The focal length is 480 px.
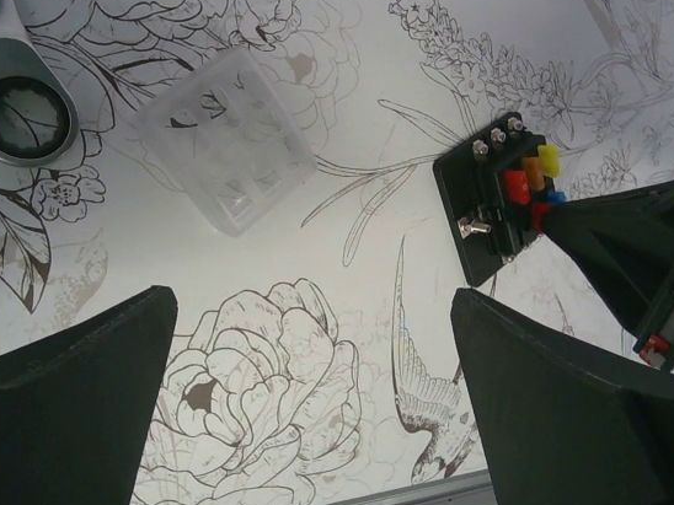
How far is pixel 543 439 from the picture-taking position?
0.306ft

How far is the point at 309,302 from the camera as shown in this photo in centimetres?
23.9

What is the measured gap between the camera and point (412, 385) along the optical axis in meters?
0.292

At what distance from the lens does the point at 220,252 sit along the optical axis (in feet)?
0.684

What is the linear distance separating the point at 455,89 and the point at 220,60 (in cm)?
13.2

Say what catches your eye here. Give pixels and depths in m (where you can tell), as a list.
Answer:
- clear cover (230, 139)
- ratchet wrench (9, 90): 0.152 m

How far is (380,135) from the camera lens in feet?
0.790

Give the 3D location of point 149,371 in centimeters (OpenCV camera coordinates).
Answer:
(-5.0, 3.2, 12.8)

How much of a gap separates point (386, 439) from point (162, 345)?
0.623 feet

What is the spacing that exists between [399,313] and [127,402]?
0.181m

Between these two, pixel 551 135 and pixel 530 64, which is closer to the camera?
pixel 530 64

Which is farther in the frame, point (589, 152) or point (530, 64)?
point (589, 152)

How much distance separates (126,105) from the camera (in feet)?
0.575

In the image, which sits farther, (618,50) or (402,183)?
(618,50)

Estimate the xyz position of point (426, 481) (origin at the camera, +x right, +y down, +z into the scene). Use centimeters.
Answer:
(5.8, 14.9, 31.8)

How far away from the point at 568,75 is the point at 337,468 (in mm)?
281

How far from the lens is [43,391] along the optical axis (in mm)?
78

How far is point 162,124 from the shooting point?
184mm
